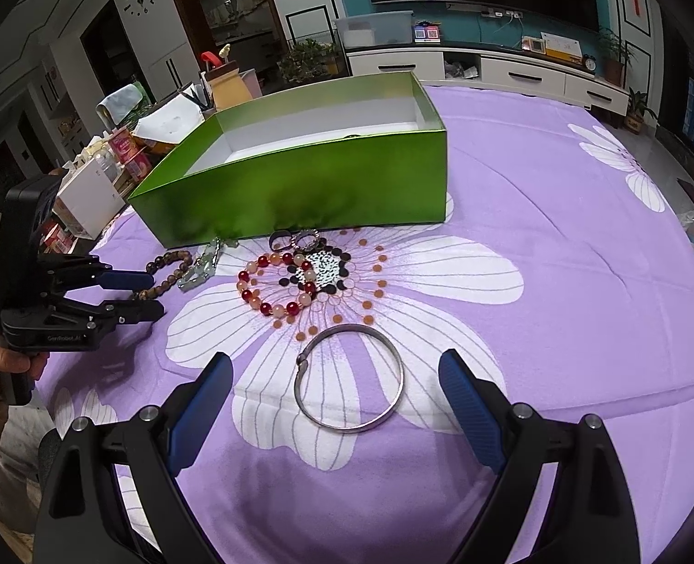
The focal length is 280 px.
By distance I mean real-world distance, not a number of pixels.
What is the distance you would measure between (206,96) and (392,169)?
0.502 m

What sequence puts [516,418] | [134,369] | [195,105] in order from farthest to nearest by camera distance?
[195,105] → [134,369] → [516,418]

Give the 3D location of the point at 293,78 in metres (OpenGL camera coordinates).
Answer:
(-0.369, 1.440, -1.590)

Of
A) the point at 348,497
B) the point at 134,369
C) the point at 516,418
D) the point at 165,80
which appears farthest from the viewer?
the point at 165,80

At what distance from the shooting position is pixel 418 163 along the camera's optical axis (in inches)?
6.30

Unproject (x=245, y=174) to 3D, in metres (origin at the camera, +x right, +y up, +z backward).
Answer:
(-0.070, 0.074, -0.176)

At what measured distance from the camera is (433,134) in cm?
14.2

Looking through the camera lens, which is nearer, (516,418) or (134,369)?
(516,418)

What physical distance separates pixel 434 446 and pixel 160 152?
0.614 meters

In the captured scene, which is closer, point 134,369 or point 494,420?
point 494,420

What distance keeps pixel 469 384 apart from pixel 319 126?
1.148 feet

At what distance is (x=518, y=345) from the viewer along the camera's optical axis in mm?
132

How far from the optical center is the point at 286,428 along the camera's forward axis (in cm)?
13.0

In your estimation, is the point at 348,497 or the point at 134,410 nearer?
the point at 348,497

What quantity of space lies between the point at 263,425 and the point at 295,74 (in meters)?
2.117

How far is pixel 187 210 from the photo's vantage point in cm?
20.6

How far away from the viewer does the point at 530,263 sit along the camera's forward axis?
0.529 ft

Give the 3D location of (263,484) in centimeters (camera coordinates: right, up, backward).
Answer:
(-4.2, -10.4, -11.2)

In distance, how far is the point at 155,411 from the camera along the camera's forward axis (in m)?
0.064

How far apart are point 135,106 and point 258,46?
3266 mm

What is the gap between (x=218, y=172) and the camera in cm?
17.4

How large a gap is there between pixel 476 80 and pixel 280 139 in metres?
1.675

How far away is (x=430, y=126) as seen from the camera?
197 mm
